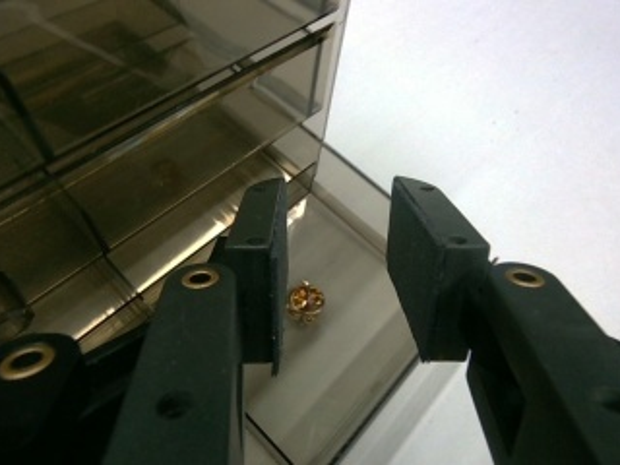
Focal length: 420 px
**Can you tell how far the small gold bead-like trinket at column 307, row 301 is from the camera? In cm, please. Just the number.**
13.4

**Along the viewing direction, how far away is pixel column 438, row 278? In cm, please. Just the number.**
8.1

**Which is more close to camera, pixel column 314, row 349 or pixel column 549, row 229?**
pixel column 314, row 349

**Give me the range from the camera to pixel column 301, row 309. In cm, please. Just the number.**
13.3

